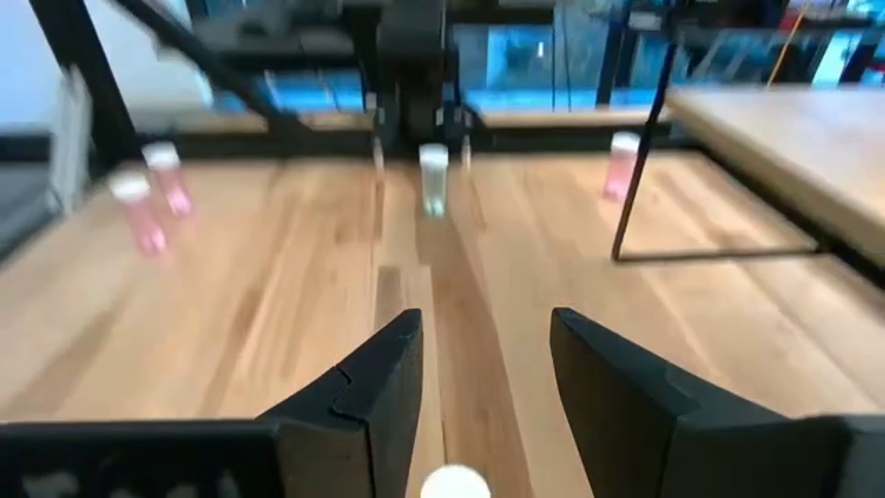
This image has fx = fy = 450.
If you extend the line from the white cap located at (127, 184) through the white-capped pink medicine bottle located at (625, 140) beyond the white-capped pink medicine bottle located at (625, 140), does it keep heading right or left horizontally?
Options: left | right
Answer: right
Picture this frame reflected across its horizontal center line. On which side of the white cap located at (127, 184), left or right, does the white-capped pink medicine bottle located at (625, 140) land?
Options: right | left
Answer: right
